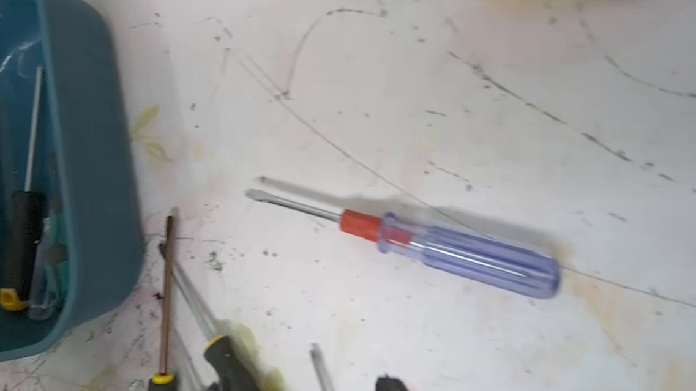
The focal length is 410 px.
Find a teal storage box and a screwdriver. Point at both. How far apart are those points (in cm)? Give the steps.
Teal storage box: pixel (6, 25), depth ≈ 33.4 cm
Screwdriver: pixel (520, 270), depth ≈ 18.5 cm
Offset across the image ≈ 37.0 cm
Depth offset = 33.4 − 18.5 = 14.9 cm
Total distance = √(offset across the image² + depth offset²) = √(37.0² + 14.9²) = 39.9 cm
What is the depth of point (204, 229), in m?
0.278
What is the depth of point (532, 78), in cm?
20.1
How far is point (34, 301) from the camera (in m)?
0.318
